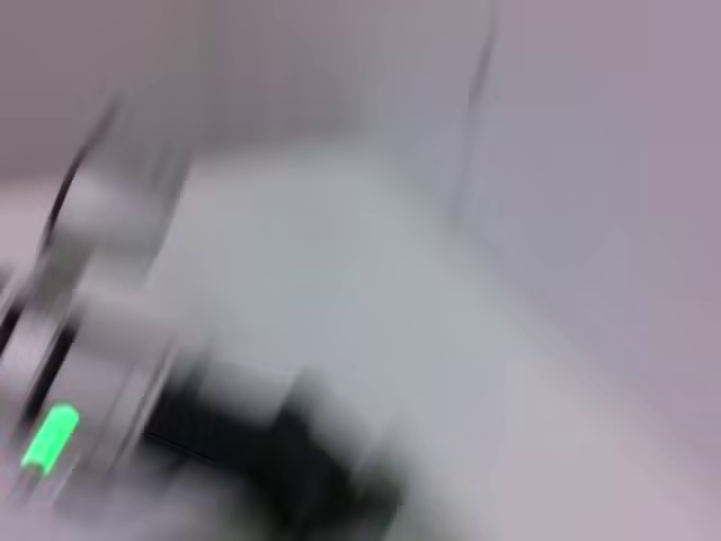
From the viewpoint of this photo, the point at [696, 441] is 435 millimetres away.
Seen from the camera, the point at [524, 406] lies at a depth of 446 millimetres.
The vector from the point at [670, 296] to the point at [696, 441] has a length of 96 millimetres.
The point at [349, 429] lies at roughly 419 millimetres from the camera.
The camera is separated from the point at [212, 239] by 576 millimetres.
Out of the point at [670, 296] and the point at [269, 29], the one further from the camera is the point at [269, 29].
